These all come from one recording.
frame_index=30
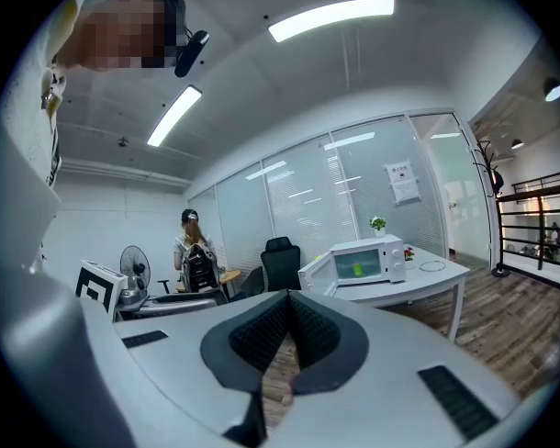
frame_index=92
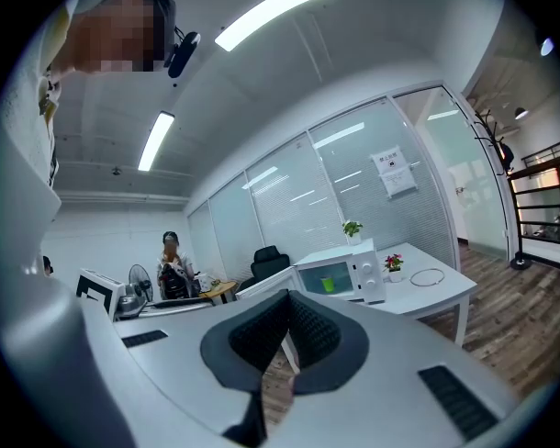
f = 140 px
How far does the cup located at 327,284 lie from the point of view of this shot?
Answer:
0.73 meters.
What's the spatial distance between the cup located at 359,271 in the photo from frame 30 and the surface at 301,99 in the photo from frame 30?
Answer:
2.60 meters.
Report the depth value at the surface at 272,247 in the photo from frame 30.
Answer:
1.89 meters.
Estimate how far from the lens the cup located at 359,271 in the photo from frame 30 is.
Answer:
0.83 meters.
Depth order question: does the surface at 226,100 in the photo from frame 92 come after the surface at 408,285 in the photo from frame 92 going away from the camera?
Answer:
Yes.
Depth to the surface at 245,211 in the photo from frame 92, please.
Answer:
2.20 meters.
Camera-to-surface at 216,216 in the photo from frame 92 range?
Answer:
2.64 meters.
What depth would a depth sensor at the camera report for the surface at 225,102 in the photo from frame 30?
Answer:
2.03 meters.
